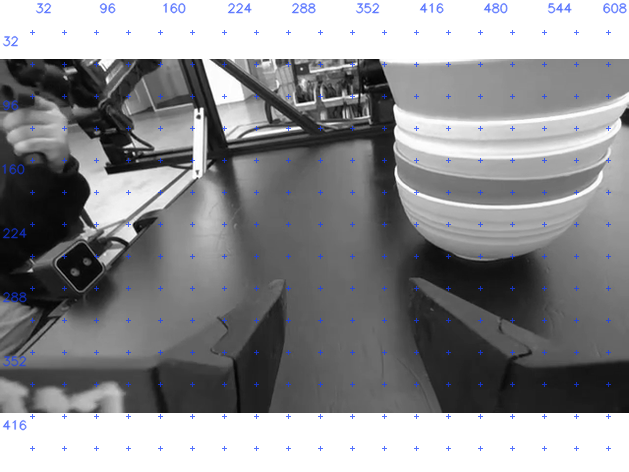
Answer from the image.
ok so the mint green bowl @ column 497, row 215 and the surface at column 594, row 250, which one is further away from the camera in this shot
the surface at column 594, row 250
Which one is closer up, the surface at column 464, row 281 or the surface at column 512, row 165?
the surface at column 512, row 165
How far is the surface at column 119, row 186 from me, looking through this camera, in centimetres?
approx. 295.4 cm
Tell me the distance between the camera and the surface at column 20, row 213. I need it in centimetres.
approx. 47.2 cm
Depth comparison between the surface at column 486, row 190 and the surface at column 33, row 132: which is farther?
the surface at column 33, row 132
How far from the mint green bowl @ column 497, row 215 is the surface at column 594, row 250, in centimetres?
approx. 13.6 cm
